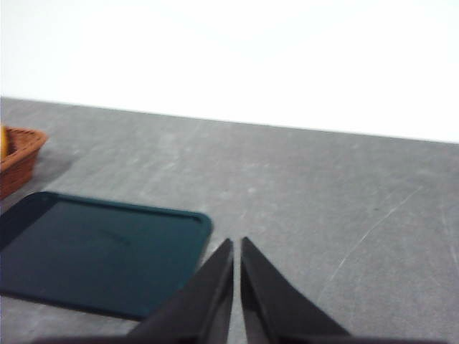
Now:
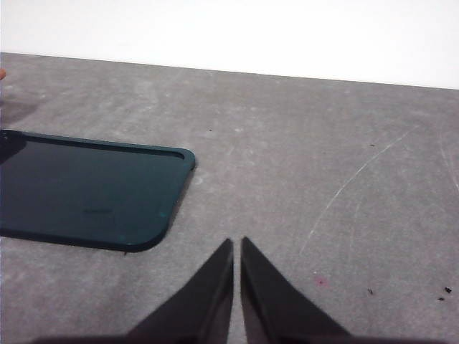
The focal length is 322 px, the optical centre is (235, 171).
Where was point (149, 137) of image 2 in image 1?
[171, 198]
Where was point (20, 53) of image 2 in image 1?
[54, 102]
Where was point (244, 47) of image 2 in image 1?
[258, 102]
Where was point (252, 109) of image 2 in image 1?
[264, 166]
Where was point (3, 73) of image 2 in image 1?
[44, 138]
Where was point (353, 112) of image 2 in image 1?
[360, 170]
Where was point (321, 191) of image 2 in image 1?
[326, 261]
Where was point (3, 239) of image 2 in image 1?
[43, 307]
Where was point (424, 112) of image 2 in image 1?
[429, 170]
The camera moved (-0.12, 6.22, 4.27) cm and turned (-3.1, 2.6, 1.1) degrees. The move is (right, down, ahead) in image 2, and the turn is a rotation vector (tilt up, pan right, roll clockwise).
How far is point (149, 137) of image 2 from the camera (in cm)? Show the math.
Match in image 1: (171, 198)
Lens distortion: small
Corrected for the turn = (171, 198) rotated by (3.1, -2.6, -1.1) degrees = (156, 182)
Disparity in y = 182 − 137 = 45 px
Pixels from centre = 182 − 171 = 11 px
Depth = (focal length × move down − pixels from centre × move ahead) / disparity = (322 × 6.22 − 11 × 4.27) / 45 = (2002.84 − 46.97) / 45 = 1955.87 / 45 = 43.5 cm
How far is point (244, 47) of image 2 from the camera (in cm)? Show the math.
Match in image 1: (258, 102)
Lens distortion: small
Corrected for the turn = (258, 102) rotated by (3.1, -2.6, -1.1) degrees = (242, 83)
Disparity in y = 83 − 47 = 36 px
Pixels from centre = 83 − 171 = -88 px
Depth = (focal length × move down − pixels from centre × move ahead) / disparity = (322 × 6.22 − (-88) × 4.27) / 36 = (2002.84 − (-375.76)) / 36 = 2378.6 / 36 = 66.1 cm
